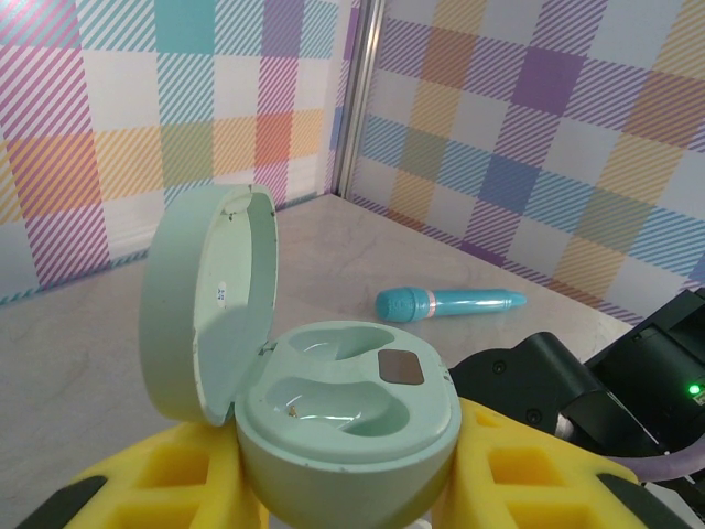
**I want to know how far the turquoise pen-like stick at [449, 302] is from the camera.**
57 centimetres

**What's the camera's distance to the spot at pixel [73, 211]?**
52 centimetres

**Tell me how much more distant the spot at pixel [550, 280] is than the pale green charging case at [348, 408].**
71 centimetres

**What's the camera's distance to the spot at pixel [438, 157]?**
83 centimetres

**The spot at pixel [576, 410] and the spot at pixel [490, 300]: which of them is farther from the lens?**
The spot at pixel [490, 300]

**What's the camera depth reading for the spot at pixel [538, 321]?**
62 centimetres

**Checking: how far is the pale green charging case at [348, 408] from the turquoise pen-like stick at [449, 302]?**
51 centimetres

